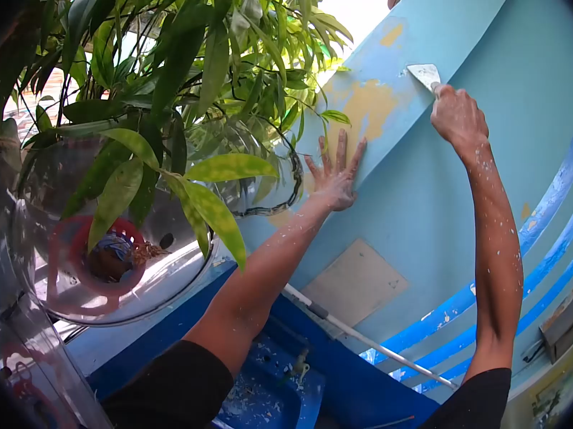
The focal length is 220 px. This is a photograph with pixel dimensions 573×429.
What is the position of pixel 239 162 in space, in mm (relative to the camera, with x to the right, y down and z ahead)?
(-28, -31, 126)

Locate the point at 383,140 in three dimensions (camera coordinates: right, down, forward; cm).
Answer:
(20.6, -15.8, 41.8)

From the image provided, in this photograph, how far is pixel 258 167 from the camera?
133mm

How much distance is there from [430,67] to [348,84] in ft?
0.652

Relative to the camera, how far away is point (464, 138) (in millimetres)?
200

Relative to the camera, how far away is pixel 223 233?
0.340ft

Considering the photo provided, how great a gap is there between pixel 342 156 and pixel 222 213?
395mm

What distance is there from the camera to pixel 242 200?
0.157 m

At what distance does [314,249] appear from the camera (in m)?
0.652

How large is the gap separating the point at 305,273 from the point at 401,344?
49.6 centimetres

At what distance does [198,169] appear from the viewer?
113 mm

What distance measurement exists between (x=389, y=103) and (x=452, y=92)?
7.52 inches

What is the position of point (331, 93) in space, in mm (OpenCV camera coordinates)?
(98, -270, 429)

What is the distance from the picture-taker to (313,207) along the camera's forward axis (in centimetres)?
36.6

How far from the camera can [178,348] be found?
168 millimetres

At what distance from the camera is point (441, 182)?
45.0 cm
